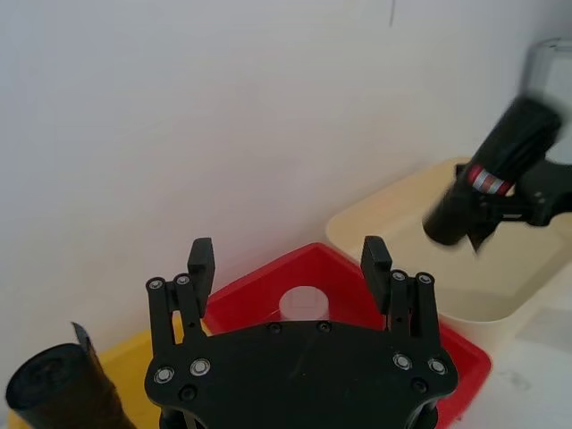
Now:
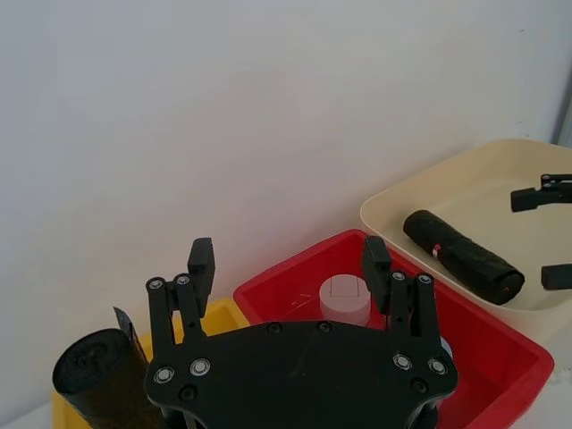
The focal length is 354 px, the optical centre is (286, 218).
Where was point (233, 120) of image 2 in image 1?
[197, 137]
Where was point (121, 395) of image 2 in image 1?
[77, 409]
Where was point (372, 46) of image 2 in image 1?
[331, 69]
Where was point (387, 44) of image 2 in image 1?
[345, 67]
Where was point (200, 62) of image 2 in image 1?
[163, 82]
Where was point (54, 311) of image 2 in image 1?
[12, 328]
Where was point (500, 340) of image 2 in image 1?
[447, 344]
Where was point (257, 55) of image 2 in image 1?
[220, 77]
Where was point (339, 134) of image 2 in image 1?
[301, 151]
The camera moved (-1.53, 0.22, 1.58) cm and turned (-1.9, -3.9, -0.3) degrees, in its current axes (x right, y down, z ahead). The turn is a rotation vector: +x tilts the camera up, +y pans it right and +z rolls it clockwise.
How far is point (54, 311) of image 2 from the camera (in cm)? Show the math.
Same point in image 1: (12, 328)
Lens distortion: small
Corrected for the turn = (12, 328) rotated by (1.9, 3.9, 0.3) degrees = (50, 309)
Shift in x = 50 − 54 = -4 px, too small to triangulate
Depth ≈ 36.1 cm
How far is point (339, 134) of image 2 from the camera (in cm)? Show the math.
Same point in image 1: (301, 151)
Lens distortion: small
Corrected for the turn = (301, 151) rotated by (1.9, 3.9, 0.3) degrees = (326, 139)
Shift in x = 326 − 339 = -13 px
Pixels from centre = 326 − 286 = 40 px
Depth = (focal length × move right − pixels from centre × move ahead) / shift = (354 × (-1.53) − 40 × 1.58) / (-13) = (-541.62 − 63.2) / (-13) = -604.82 / (-13) = 46.5 cm
